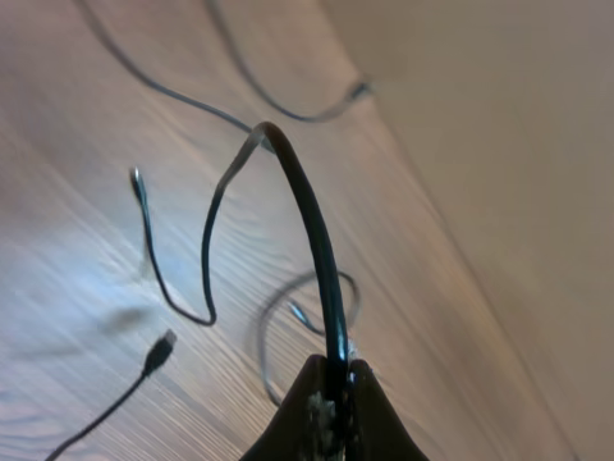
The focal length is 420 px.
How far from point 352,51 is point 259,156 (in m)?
0.206

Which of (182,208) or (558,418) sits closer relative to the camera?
(182,208)

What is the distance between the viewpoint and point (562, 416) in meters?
0.885

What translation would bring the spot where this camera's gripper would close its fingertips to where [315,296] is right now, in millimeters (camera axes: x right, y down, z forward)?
(5, 55, 468)

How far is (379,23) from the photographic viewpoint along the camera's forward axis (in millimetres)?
510

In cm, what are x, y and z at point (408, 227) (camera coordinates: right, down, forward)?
(16.2, -0.5, 65.0)

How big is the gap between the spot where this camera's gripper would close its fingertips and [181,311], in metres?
0.408

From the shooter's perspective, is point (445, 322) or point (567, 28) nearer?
point (567, 28)

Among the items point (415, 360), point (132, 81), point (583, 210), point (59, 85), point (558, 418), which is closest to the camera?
point (59, 85)

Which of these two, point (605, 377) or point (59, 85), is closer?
point (59, 85)

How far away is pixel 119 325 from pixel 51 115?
0.694ft

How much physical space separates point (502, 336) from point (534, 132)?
1.578ft

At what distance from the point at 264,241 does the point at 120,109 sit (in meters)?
0.209

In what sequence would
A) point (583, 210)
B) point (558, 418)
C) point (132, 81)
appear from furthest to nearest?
point (558, 418), point (583, 210), point (132, 81)

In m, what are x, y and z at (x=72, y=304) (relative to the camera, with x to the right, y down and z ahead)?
(-0.224, 0.071, 0.419)

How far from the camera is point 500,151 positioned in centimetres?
51.4

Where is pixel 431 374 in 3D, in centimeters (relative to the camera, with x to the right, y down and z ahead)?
(21.3, 24.5, 69.0)

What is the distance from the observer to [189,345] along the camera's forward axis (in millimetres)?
478

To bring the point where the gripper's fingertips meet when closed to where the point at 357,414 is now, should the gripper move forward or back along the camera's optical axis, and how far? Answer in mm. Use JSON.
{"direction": "back", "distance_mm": 29}

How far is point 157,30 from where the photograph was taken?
450 millimetres

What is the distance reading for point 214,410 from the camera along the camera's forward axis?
0.495m

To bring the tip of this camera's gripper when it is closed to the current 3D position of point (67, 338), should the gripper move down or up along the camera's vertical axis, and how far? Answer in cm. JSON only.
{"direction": "down", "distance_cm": 7.0}

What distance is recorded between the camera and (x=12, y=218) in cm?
39.3

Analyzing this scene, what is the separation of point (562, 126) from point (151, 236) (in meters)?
0.461

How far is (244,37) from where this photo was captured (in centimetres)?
49.9

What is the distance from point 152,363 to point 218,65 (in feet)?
1.103

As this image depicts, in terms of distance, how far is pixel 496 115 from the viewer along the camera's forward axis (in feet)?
1.580
